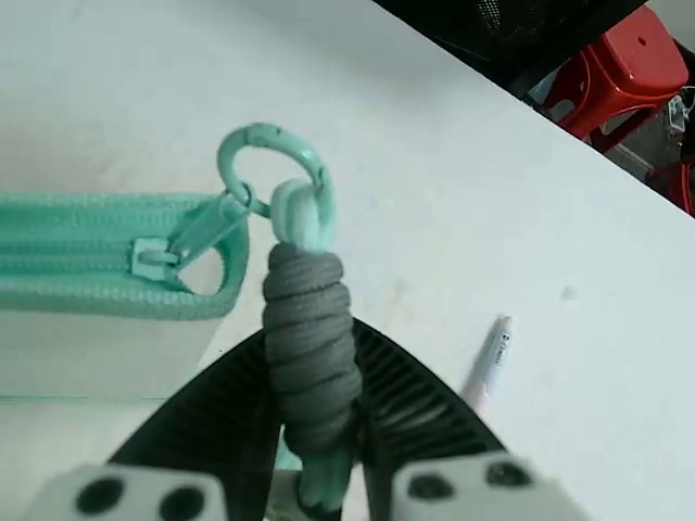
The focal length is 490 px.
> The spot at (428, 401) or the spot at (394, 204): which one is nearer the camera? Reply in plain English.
The spot at (428, 401) is closer to the camera.
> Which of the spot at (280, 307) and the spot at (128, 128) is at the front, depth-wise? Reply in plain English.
Closer: the spot at (280, 307)
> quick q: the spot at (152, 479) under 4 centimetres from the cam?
Nope
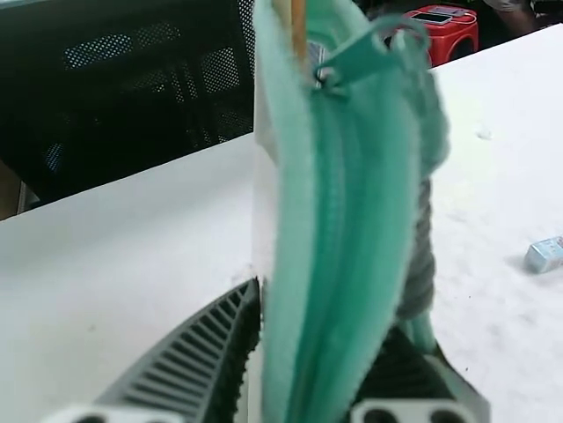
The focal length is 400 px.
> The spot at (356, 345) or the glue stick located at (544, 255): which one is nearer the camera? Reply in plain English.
The spot at (356, 345) is closer to the camera.
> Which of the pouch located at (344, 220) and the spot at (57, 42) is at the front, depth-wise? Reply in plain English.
Closer: the pouch located at (344, 220)
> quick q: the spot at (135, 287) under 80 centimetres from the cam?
Yep
